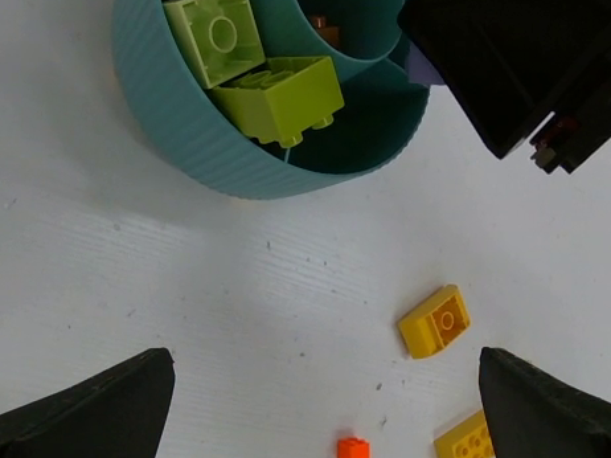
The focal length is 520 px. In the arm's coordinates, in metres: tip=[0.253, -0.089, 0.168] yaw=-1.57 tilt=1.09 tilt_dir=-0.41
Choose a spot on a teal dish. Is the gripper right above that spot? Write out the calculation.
Teal dish: pixel (177, 117)
Where the gripper would land: (151, 348)
Gap right in the picture: about -0.012 m, ignoring height (the point only appears right of the landing spot because of the viewpoint)
Gap up in the picture: about 0.100 m
Picture right, in the arm's axes = (cos(yaw), sin(yaw)) = (cos(-1.57), sin(-1.57)) = (0.001, -1.000)
Picture up, in the arm's axes = (-sin(yaw), cos(yaw)) = (1.000, 0.001)
Move = gap right * picture right + gap up * picture up = -0.012 * (0.001, -1.000) + 0.100 * (1.000, 0.001) = (0.100, 0.012) m
Goal = tip + move = (0.253, -0.089) + (0.100, 0.012) = (0.353, -0.077) m
Length of the move = sqrt(0.100^2 + 0.012^2) = 0.101 m
Lined up (within 0.02 m)? 0.101 >= 0.02, so no
